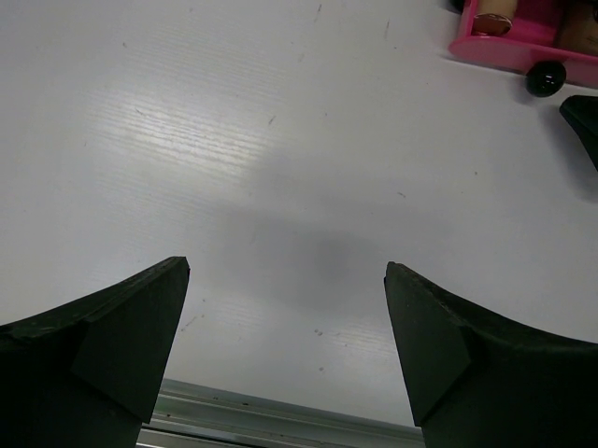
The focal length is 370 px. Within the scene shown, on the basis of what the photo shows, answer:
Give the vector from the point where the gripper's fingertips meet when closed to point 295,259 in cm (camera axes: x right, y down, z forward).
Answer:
(0.3, 1.5, 20.7)

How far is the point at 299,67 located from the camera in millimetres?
329

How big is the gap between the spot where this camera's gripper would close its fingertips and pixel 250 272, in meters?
0.21

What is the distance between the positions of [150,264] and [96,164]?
10.2 cm

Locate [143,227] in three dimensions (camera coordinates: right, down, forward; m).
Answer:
(-0.144, 0.000, 0.338)

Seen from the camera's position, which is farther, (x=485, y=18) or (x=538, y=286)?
(x=538, y=286)

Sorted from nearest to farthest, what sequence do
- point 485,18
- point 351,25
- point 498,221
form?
point 485,18 → point 351,25 → point 498,221

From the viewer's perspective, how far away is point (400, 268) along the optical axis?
0.13 metres

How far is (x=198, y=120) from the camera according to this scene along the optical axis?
32.8 cm

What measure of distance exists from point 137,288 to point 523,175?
1.250 ft

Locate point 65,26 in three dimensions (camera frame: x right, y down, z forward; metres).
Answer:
(-0.197, -0.170, 0.307)

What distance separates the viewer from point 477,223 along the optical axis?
0.37 meters

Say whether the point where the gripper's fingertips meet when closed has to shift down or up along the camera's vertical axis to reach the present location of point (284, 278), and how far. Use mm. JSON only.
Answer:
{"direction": "down", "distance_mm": 33}

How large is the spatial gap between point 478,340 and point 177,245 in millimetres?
310

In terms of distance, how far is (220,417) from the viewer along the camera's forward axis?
0.38 meters

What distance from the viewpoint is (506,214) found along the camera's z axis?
369mm

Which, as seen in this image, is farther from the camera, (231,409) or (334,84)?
(231,409)

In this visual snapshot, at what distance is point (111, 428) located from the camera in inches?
3.61

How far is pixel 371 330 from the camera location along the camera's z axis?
375 mm

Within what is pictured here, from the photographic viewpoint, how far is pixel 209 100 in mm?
327

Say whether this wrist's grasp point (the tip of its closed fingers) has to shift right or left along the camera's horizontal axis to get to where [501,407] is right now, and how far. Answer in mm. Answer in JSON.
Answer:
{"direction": "right", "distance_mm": 42}

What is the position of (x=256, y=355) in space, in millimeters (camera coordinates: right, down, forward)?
(-43, 128, 368)

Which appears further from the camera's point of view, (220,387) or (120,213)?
(220,387)

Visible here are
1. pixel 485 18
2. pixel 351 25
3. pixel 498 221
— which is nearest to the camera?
pixel 485 18

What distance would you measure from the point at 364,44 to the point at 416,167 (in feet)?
0.40

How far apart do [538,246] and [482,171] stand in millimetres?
103

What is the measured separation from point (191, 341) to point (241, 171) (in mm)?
173
